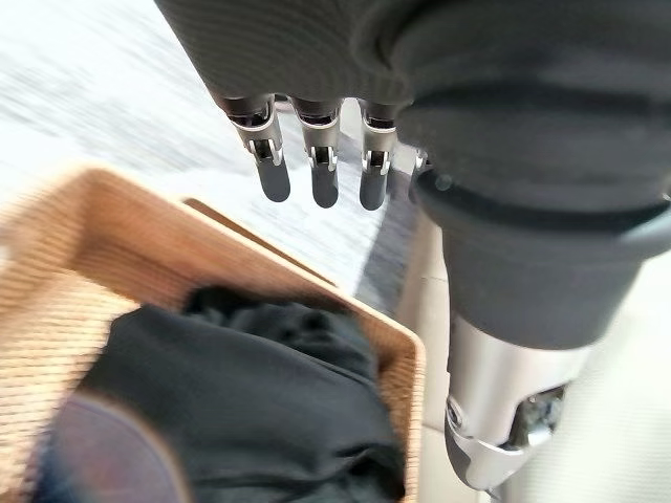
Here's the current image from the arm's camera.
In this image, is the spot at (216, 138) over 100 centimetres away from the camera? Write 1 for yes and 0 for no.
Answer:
0
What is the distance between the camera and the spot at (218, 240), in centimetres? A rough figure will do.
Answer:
approximately 31 centimetres
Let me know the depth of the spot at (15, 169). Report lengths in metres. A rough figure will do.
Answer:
approximately 0.45 metres
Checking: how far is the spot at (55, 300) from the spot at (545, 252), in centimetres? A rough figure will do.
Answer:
approximately 40 centimetres
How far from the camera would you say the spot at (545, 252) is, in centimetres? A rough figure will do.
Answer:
approximately 5 centimetres
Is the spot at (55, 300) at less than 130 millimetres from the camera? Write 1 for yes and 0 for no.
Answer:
0
